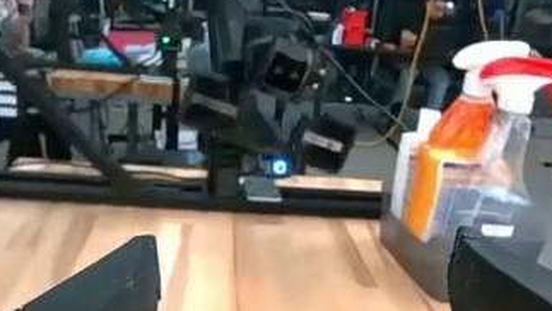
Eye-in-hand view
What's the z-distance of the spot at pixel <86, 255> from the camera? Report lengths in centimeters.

65.0 cm

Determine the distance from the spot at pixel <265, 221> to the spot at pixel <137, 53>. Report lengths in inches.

52.4 in

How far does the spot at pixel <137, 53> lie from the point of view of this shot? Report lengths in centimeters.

196.1 cm

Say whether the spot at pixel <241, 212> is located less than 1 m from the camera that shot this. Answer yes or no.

yes

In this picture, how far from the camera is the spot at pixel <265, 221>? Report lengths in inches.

31.6 in

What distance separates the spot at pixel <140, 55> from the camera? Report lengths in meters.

1.950 m

